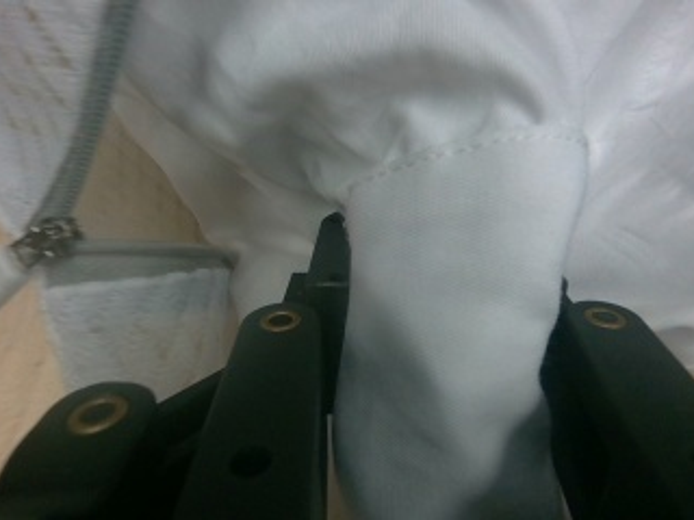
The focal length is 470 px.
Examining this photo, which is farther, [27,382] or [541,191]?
[27,382]

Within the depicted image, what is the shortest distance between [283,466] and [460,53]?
0.201 ft

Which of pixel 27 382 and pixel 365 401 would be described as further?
pixel 27 382

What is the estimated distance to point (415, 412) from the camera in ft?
0.234

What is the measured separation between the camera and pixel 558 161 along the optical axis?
69mm

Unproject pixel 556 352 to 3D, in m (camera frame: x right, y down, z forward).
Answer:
(0.033, 0.015, 0.072)

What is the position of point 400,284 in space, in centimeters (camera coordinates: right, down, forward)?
(0.9, 0.4, 7.4)

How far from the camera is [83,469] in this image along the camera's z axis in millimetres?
52

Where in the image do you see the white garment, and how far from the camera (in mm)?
[467, 326], 70 mm

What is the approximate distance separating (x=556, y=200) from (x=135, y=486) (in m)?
0.067

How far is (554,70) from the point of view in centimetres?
7.1

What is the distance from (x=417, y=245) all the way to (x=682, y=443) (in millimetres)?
42

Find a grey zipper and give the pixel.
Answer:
(87, 120)

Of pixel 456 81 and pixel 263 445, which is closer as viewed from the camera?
pixel 263 445

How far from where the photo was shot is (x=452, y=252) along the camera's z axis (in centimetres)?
7.1

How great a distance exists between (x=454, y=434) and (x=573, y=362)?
20 mm

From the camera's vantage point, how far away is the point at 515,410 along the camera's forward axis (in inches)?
2.73

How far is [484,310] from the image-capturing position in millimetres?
69

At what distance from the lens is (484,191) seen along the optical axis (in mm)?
70
